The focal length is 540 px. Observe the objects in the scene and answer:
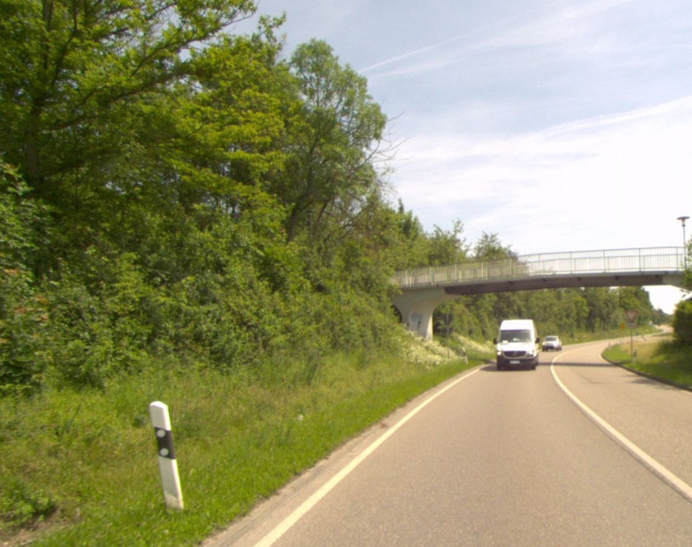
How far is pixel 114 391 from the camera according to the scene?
9337 mm

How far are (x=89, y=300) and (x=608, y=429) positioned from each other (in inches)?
348

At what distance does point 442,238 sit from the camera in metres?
49.1

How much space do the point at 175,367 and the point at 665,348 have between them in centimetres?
3074

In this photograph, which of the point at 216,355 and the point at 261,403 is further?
the point at 216,355

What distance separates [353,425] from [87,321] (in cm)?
442

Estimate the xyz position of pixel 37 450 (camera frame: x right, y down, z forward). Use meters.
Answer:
(-3.32, 2.04, 6.90)

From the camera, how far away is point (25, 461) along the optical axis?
19.8ft

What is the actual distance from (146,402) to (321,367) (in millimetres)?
8404

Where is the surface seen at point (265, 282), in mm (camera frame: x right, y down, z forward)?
(-2231, 341, 17575)

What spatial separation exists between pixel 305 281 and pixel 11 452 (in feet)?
47.2

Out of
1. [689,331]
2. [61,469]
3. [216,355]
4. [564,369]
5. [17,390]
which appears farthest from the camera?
[689,331]

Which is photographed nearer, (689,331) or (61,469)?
(61,469)

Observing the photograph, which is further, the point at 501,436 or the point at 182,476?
the point at 501,436

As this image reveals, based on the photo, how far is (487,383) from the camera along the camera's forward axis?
746 inches

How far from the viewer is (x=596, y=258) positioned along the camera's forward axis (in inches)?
1145

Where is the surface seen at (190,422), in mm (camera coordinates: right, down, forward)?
(-2101, 2144, 8215)

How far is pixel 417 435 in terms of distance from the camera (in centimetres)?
923

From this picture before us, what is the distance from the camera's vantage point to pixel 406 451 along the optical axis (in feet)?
26.2

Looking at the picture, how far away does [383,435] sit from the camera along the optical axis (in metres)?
9.54

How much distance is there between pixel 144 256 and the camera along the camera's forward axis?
39.3ft

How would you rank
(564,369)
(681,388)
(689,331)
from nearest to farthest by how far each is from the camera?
(681,388) < (564,369) < (689,331)

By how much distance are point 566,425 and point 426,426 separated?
2.71 meters
